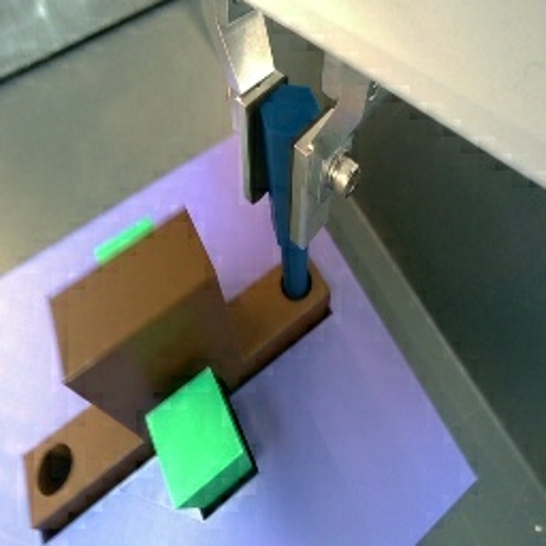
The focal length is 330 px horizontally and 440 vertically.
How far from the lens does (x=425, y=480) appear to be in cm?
17.4

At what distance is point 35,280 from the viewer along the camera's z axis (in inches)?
8.58

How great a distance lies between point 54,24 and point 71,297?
1.166ft

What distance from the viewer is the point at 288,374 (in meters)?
0.20

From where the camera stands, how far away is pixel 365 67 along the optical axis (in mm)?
75

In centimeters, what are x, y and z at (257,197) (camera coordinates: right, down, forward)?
(-0.5, -2.6, 15.2)

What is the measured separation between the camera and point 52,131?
33.5cm

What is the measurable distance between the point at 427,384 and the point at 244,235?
0.16 metres

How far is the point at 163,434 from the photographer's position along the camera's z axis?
0.13 metres

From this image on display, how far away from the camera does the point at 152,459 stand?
0.18m

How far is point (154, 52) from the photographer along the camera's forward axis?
0.37 metres

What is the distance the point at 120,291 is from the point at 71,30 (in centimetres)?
36.1

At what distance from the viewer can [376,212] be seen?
284 millimetres

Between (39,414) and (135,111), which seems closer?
(39,414)

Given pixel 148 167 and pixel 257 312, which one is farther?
pixel 148 167

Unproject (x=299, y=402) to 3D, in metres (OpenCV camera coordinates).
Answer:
(0.019, 0.055, 0.190)

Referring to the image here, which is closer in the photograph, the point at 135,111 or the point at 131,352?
the point at 131,352

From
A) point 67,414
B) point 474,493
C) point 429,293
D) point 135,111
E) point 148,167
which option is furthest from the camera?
point 135,111

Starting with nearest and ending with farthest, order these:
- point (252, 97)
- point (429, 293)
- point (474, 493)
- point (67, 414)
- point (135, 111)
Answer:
point (252, 97)
point (67, 414)
point (474, 493)
point (429, 293)
point (135, 111)

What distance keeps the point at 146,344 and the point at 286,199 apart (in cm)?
6.9

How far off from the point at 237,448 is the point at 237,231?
0.12 metres

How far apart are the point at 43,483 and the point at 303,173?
17.9 centimetres

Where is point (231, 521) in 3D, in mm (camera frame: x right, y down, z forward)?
(-18, 96, 170)
